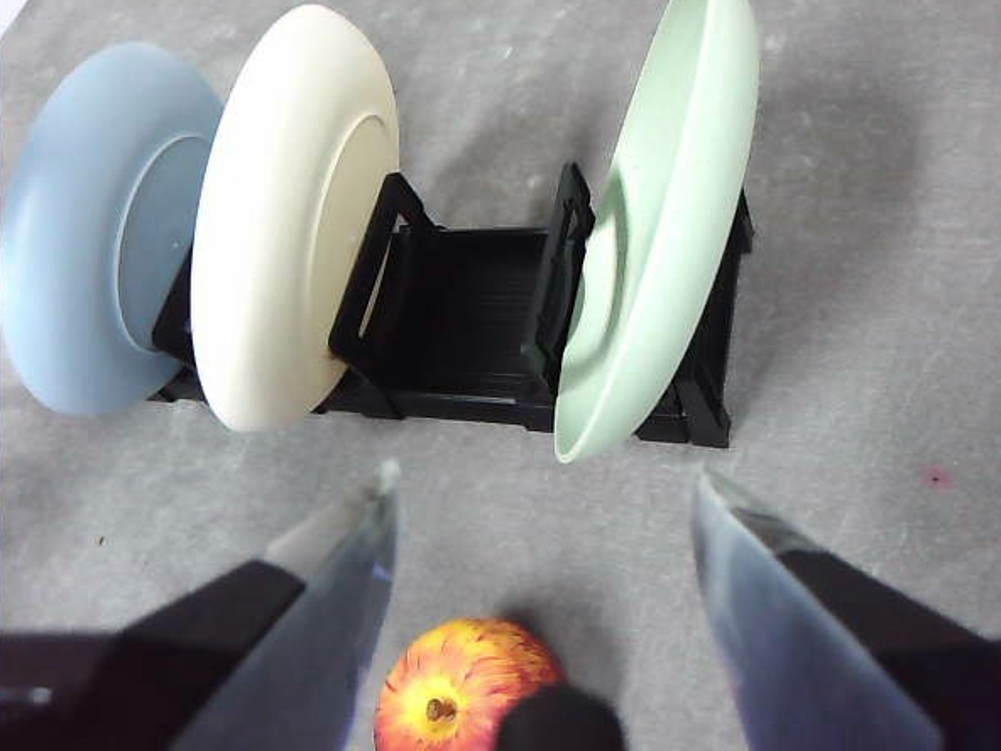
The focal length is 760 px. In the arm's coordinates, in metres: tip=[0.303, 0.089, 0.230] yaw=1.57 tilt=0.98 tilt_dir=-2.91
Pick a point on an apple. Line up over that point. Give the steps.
Apple: at (450, 692)
Where the gripper would land: (713, 686)
Error right in the picture ≈ -0.088 m
Error up in the picture ≈ -0.008 m
Picture right, in the arm's axes = (cos(yaw), sin(yaw)) = (cos(1.57), sin(1.57)) = (0.001, 1.000)
Picture up, in the arm's axes = (-sin(yaw), cos(yaw)) = (-1.000, 0.001)
Move = error right * picture right + error up * picture up = -0.088 * (0.001, 1.000) + (-0.008) * (-1.000, 0.001) = (0.008, -0.088) m
Goal = tip + move = (0.303, 0.089) + (0.008, -0.088) = (0.311, 0.001) m
Length of the move = sqrt(0.008^2 + (-0.088)^2) = 0.088 m
Already lined up (within 0.02 m)? 0.088 >= 0.02, so no
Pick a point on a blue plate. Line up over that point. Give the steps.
Blue plate: at (100, 213)
Where the gripper would land: (713, 686)
Error right in the picture ≈ -0.233 m
Error up in the picture ≈ 0.182 m
Picture right, in the arm's axes = (cos(yaw), sin(yaw)) = (cos(1.57), sin(1.57)) = (0.001, 1.000)
Picture up, in the arm's axes = (-sin(yaw), cos(yaw)) = (-1.000, 0.001)
Move = error right * picture right + error up * picture up = -0.233 * (0.001, 1.000) + 0.182 * (-1.000, 0.001) = (-0.182, -0.233) m
Goal = tip + move = (0.303, 0.089) + (-0.182, -0.233) = (0.121, -0.144) m
Length of the move = sqrt((-0.182)^2 + (-0.233)^2) = 0.296 m
Already lined up (within 0.02 m)? 0.296 >= 0.02, so no
